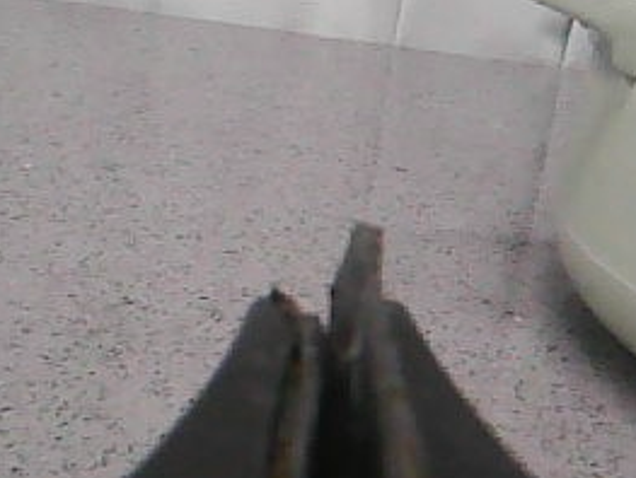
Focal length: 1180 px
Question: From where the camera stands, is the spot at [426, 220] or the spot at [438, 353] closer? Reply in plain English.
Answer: That's the spot at [438, 353].

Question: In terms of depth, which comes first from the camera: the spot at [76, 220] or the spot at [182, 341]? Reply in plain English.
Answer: The spot at [182, 341] is the nearer one.

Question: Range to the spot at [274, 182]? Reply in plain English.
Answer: The spot at [274, 182] sits about 50.6 centimeters away.

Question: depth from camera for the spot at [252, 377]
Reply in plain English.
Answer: Depth: 10.6 centimeters.

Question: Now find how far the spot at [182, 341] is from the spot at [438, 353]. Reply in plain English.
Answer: They're about 8.0 centimeters apart.

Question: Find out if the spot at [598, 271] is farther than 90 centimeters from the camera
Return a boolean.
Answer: false

